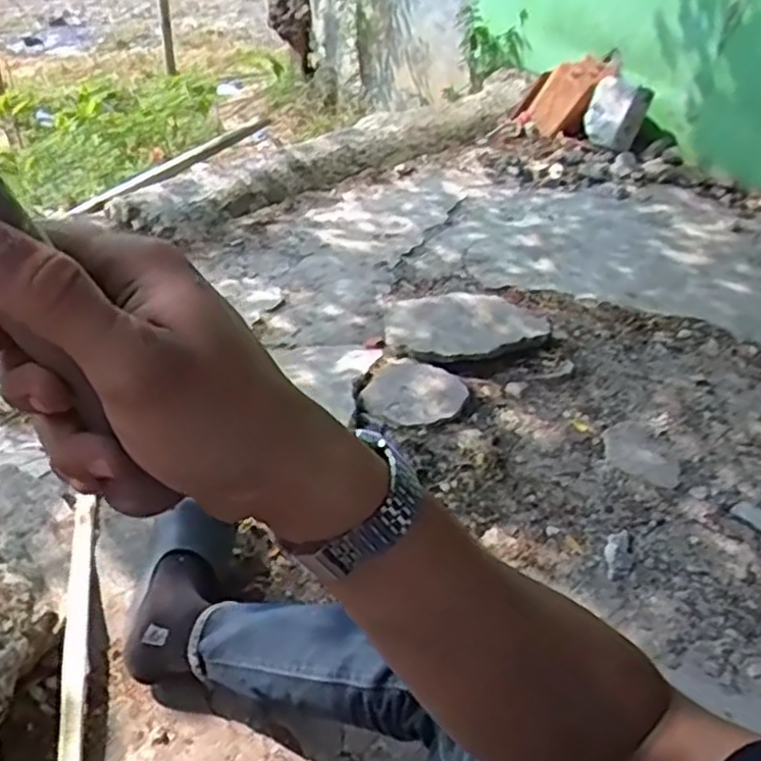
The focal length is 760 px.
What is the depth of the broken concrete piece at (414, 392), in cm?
149.5
